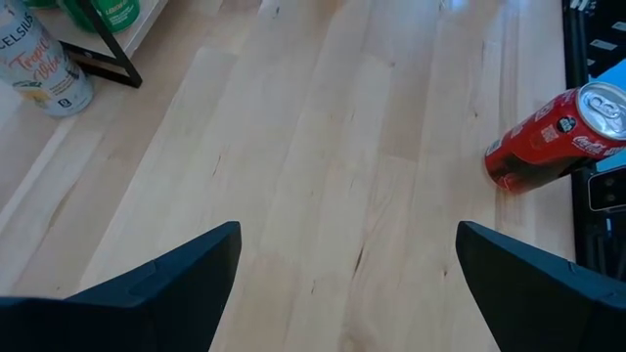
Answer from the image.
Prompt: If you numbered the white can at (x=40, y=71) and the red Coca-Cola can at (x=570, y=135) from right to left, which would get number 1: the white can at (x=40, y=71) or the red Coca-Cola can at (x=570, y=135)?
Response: the red Coca-Cola can

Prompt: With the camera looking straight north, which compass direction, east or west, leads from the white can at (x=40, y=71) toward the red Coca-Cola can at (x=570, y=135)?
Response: east

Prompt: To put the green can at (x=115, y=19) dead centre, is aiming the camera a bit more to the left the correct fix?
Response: yes

